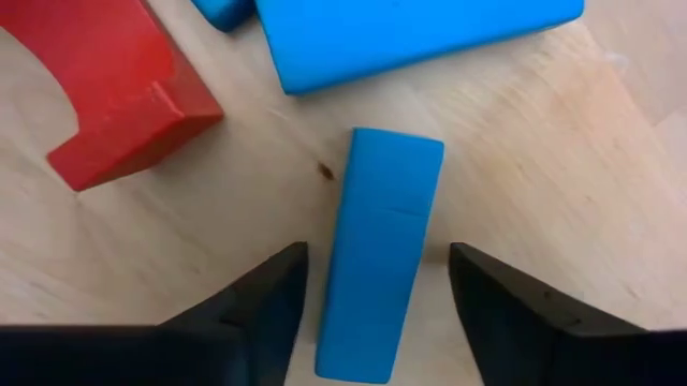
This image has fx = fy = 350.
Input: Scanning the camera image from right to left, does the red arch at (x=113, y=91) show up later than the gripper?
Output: Yes
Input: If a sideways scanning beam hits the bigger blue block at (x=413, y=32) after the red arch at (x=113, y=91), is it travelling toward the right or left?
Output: Right
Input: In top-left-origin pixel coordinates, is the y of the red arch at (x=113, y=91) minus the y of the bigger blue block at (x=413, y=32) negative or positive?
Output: Positive
